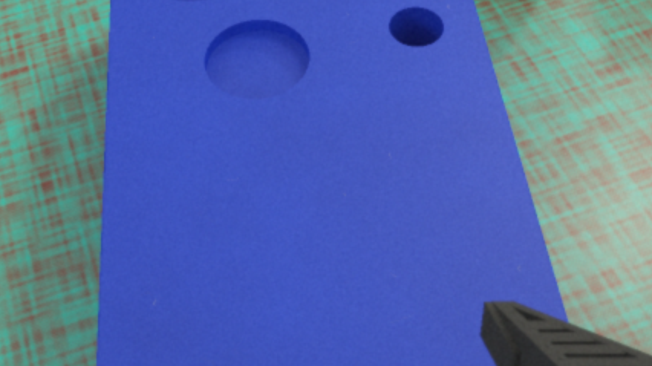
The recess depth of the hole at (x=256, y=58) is 4 millimeters.
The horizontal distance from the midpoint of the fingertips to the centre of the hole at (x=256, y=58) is 99 millimeters.
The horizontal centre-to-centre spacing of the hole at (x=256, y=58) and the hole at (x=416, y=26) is 43 millimeters.
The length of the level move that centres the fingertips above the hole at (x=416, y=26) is 117 millimeters.
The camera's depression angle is 56 deg.
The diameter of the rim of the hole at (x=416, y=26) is 15 millimeters.
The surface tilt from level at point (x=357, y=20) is 0 deg.
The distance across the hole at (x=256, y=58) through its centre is 28 millimeters.
